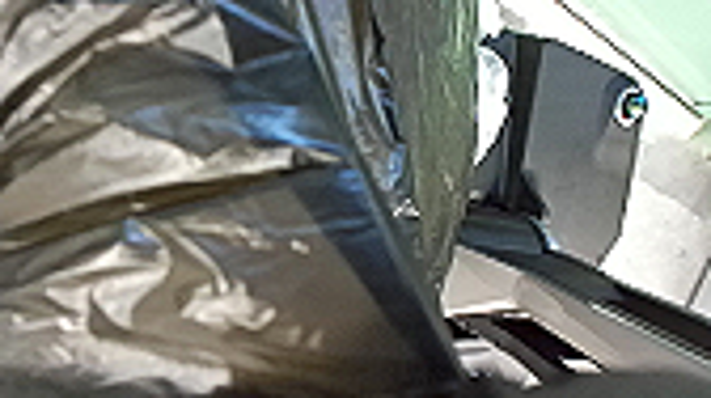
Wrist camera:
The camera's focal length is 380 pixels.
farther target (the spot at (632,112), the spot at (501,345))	spot at (632,112)
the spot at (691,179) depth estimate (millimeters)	1119
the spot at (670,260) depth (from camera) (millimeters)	1160
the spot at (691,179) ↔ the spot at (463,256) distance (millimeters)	1144
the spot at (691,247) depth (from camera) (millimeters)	1186
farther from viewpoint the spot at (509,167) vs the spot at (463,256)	spot at (509,167)
